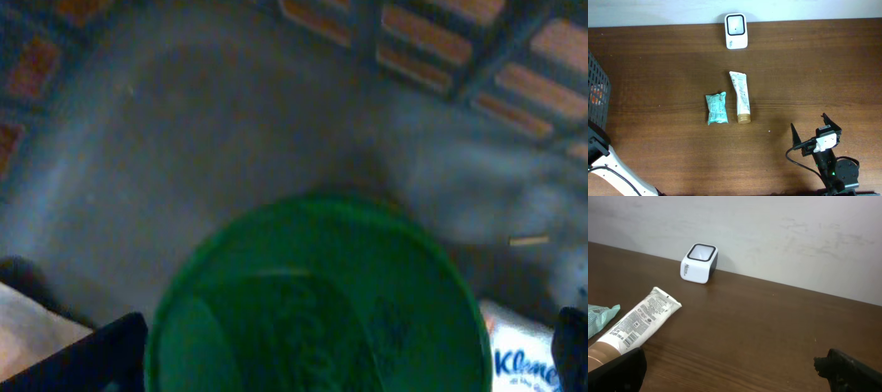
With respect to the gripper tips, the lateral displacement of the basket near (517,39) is 37 mm to the right.
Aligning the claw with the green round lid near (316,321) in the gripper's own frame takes 6 mm to the left and 20 mm up.
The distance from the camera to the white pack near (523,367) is 131 mm.
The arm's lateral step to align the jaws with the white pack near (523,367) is 55 mm to the right.
